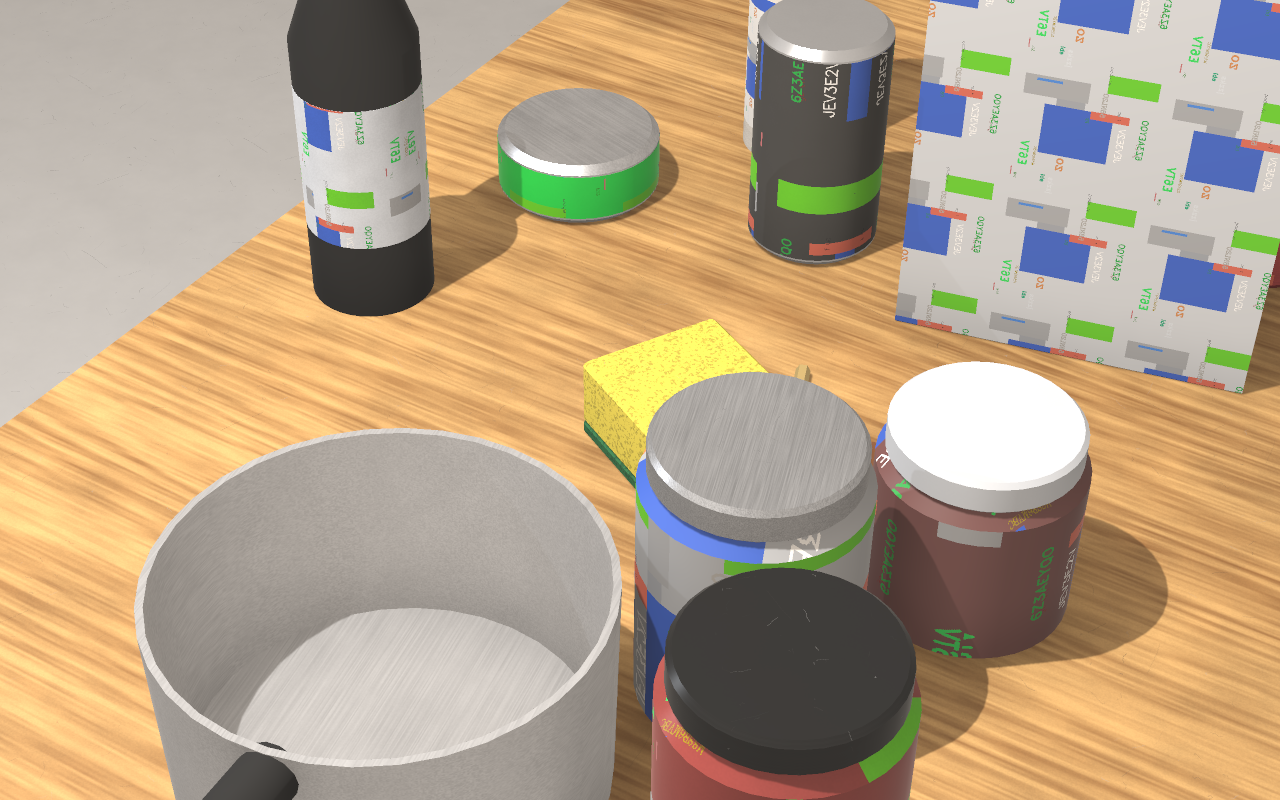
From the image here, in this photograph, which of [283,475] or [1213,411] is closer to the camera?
[283,475]

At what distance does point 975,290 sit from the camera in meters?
0.98

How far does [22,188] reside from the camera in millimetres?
2378

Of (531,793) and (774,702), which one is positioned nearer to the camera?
(774,702)

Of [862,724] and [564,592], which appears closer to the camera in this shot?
[862,724]

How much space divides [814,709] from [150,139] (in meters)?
2.00

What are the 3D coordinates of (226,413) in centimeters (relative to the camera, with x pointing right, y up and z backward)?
(-19.0, -0.6, -94.8)

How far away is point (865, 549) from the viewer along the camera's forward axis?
74.5cm

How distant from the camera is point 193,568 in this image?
30.22 inches

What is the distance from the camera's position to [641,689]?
0.80 m

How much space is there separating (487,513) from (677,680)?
20.4 cm

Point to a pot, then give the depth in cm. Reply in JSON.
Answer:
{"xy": [385, 627], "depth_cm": 83.7}

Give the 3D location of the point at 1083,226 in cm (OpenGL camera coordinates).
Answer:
(20.2, 7.9, -94.2)

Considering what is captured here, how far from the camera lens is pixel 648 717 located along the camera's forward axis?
0.80m

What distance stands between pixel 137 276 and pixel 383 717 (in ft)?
5.04

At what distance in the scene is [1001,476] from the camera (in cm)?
77.6

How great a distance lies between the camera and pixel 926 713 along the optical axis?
31.86 inches

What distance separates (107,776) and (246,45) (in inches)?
77.85
